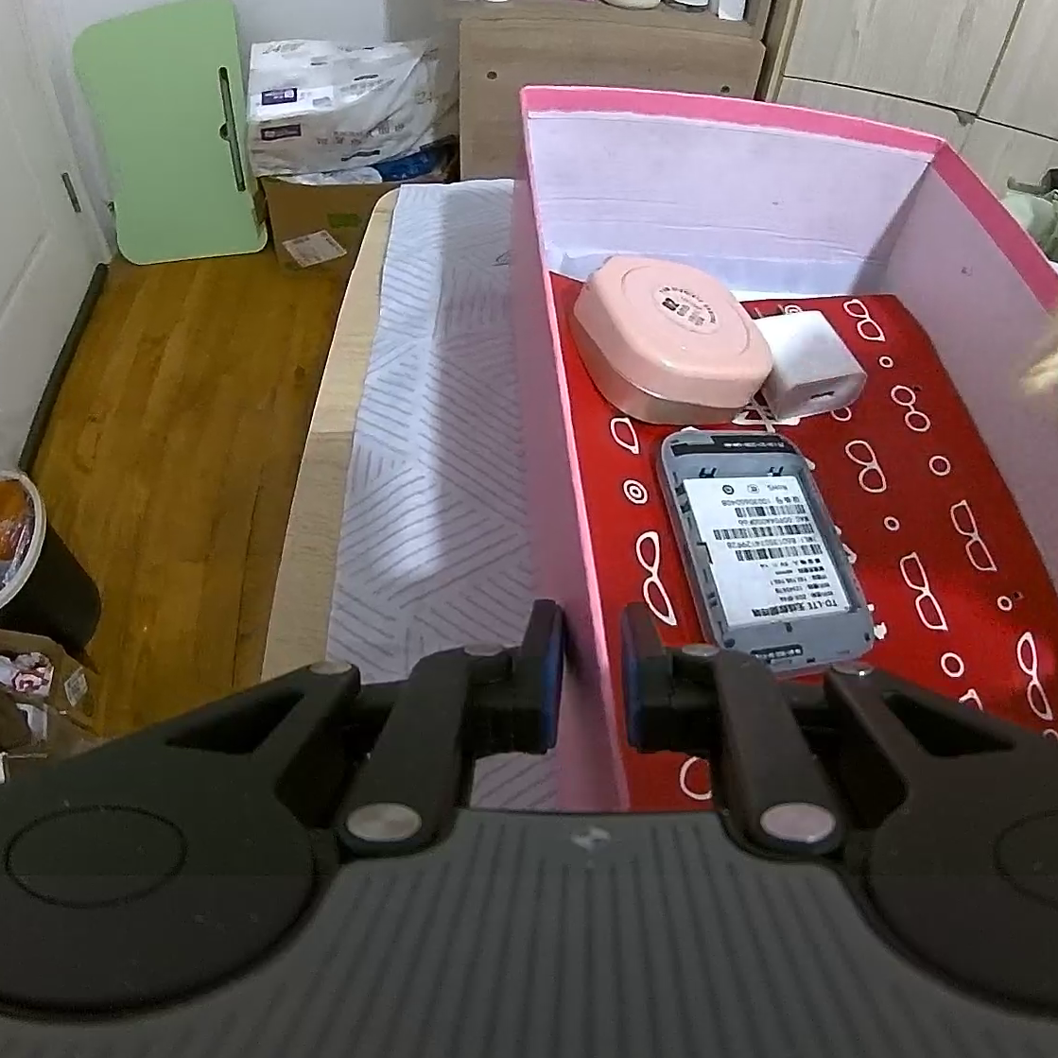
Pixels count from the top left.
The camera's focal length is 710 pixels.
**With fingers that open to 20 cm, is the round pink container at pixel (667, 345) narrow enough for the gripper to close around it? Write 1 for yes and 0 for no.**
1

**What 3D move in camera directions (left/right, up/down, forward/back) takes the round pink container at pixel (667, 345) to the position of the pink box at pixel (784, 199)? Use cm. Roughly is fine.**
7 cm right, then 8 cm up, then 5 cm forward

